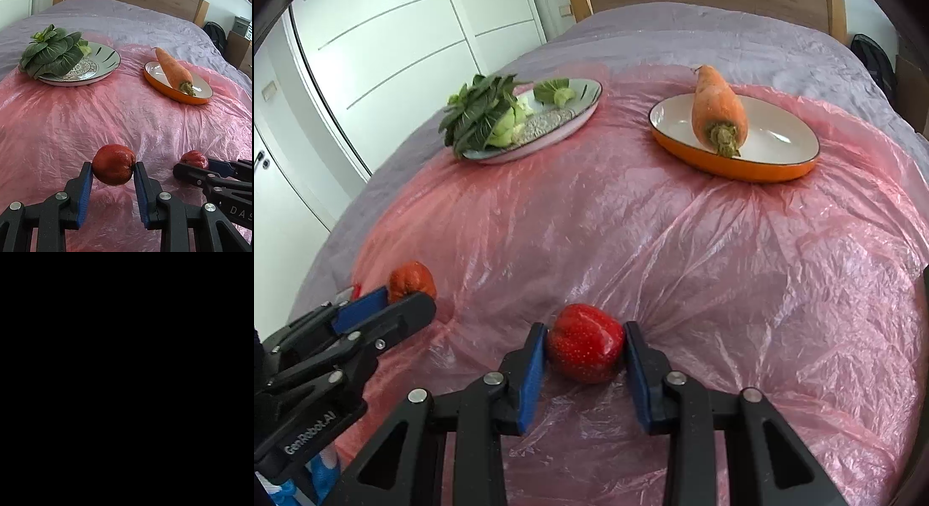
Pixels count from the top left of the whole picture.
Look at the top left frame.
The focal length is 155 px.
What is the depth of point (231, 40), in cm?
119.9
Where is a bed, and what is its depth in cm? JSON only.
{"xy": [111, 19], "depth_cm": 73.9}
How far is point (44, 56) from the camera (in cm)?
21.2
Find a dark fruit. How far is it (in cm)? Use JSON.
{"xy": [113, 167], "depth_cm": 10.6}
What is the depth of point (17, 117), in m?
0.164
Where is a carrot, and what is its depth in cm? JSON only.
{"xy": [173, 71], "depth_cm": 28.4}
